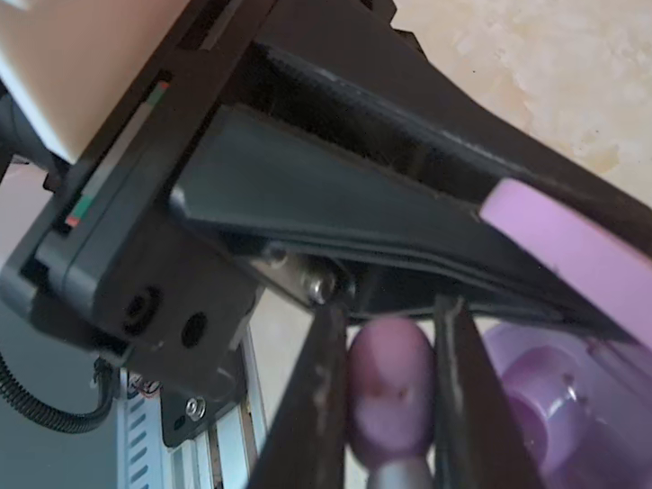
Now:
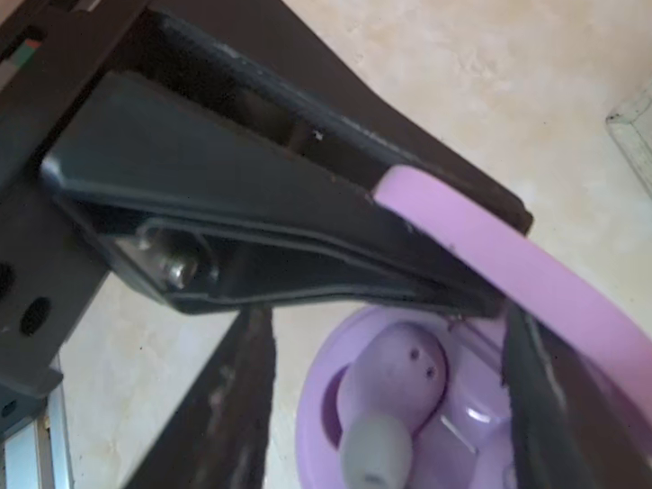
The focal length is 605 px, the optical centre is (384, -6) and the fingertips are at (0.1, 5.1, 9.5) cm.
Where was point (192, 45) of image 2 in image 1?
[296, 72]
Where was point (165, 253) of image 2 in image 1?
[303, 270]
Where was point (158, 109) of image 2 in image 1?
[265, 139]
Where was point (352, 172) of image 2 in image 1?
[463, 186]
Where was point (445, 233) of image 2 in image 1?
[552, 256]
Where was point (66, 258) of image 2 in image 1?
[217, 276]
